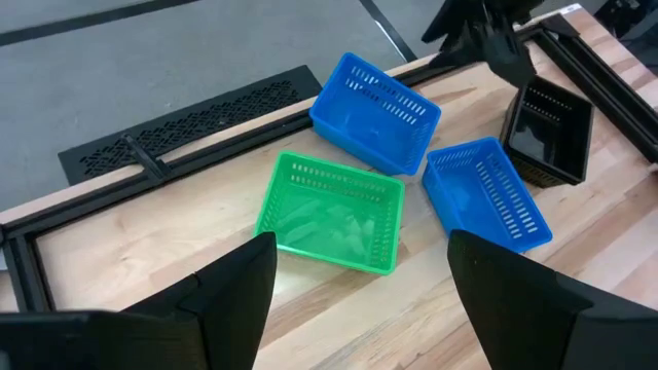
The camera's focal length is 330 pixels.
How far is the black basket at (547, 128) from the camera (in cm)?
49.7
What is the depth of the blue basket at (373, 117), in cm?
47.4
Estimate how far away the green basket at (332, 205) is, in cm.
40.2
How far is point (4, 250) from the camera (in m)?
0.342
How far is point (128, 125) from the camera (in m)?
1.371
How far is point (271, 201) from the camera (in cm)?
38.8
